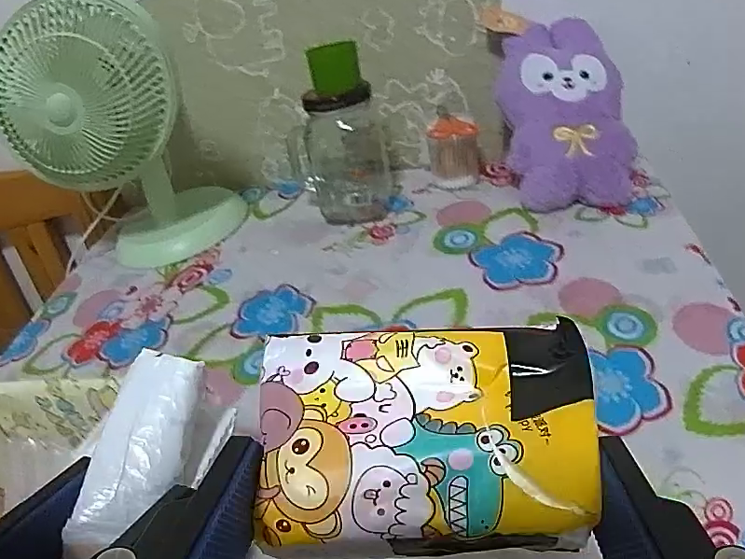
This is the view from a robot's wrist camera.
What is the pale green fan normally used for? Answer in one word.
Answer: Cooling
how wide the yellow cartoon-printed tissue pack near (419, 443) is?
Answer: about 6.8 centimeters
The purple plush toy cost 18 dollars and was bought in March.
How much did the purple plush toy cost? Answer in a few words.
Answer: 18 dollars
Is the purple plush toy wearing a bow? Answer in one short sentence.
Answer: Yes, it has a yellowish bow on its front.
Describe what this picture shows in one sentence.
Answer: A gripper holds a package printed with cartoon animals over a table with a floral cloth, with a fan, a glass jar, a small container and a plush toy towards the back.
